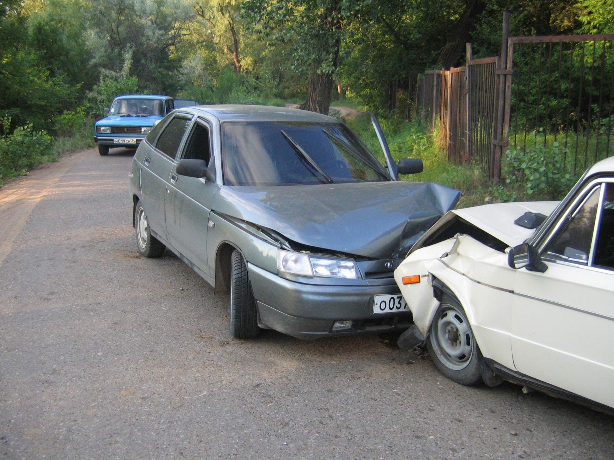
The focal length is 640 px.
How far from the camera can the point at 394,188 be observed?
5195mm

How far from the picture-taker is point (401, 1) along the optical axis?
1676cm

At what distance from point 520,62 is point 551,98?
6.39 metres

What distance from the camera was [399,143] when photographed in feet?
48.5

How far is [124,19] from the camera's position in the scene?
124 ft

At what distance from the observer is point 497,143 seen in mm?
9083

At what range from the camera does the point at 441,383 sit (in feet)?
13.3

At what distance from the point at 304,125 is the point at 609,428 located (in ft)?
11.6

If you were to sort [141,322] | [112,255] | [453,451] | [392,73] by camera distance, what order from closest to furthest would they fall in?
[453,451], [141,322], [112,255], [392,73]

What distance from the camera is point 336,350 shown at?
462cm

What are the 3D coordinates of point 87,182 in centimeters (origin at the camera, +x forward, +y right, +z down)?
(1361, -471, -103)

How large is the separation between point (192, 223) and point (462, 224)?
7.58 feet

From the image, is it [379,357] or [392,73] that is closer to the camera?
[379,357]

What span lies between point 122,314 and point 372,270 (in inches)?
89.4

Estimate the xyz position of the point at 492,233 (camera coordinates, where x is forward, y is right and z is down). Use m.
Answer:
(3.68, 1.07, 0.02)

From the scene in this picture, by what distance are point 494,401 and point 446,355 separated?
17.1 inches

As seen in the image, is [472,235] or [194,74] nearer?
[472,235]

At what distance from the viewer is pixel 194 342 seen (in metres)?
4.69

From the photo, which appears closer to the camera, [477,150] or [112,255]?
[112,255]

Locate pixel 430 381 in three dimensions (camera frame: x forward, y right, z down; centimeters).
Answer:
(408, 79, 97)

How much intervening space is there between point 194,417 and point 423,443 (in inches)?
49.9

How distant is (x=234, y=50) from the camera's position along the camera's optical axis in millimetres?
56323

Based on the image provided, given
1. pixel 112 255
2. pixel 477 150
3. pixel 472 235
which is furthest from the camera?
pixel 477 150
